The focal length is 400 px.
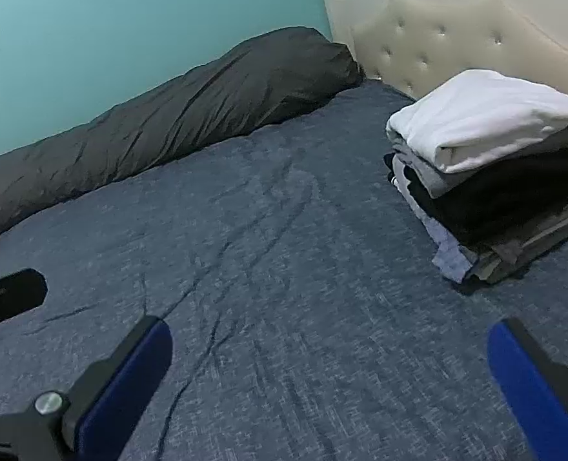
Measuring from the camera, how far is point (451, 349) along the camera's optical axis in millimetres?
459

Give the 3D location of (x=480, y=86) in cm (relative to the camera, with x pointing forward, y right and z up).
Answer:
(53.5, 30.7, 22.7)

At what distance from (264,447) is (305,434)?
52mm

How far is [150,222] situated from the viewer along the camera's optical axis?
94.7cm

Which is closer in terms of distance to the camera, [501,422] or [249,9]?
[501,422]

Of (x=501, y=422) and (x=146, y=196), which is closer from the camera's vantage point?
(x=501, y=422)

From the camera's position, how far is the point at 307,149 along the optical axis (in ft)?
3.486

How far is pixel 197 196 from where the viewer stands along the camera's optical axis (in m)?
1.000

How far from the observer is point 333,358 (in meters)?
0.508

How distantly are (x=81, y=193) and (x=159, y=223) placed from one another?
16.67 inches

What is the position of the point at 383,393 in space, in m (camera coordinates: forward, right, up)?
(0.442, 0.116, -0.201)

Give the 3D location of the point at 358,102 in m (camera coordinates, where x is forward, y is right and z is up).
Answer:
(1.224, 0.239, 0.417)

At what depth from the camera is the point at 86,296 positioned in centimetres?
75.7

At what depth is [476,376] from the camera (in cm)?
41.6

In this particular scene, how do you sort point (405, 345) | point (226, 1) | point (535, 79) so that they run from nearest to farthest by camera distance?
point (405, 345) → point (535, 79) → point (226, 1)

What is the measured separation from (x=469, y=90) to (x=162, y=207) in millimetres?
774

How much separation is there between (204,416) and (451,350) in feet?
1.098

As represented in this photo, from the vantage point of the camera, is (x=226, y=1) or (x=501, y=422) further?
(x=226, y=1)

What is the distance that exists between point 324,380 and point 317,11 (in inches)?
56.76

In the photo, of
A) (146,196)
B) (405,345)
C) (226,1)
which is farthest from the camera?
(226,1)

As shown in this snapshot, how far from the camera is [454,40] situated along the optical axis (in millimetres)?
817

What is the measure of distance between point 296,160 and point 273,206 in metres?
0.215

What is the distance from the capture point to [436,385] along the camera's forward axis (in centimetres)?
42.6
